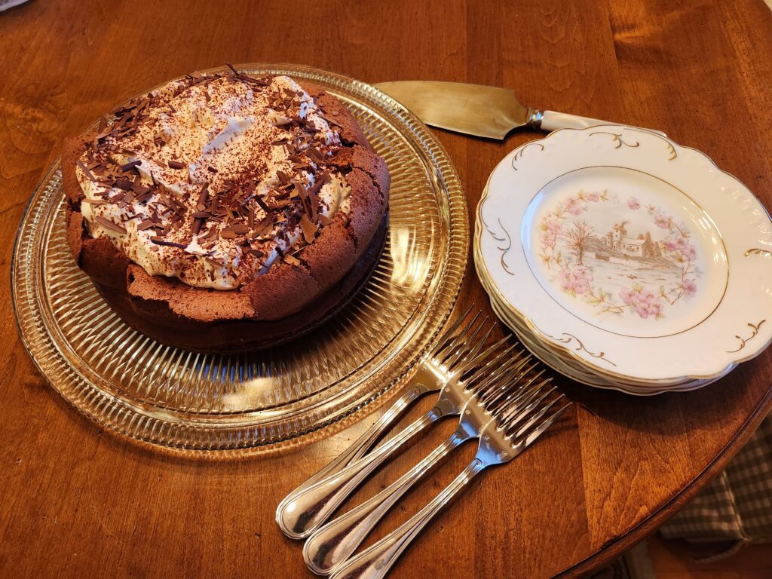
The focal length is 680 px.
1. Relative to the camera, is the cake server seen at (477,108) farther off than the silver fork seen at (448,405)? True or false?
true
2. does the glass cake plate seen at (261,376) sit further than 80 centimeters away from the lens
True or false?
false
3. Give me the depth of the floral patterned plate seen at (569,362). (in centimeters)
43.6 centimeters
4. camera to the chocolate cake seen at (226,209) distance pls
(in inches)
17.7 inches
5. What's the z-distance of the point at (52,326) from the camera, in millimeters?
485 millimeters
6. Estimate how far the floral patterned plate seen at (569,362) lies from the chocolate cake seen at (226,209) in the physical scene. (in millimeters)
243 millimeters
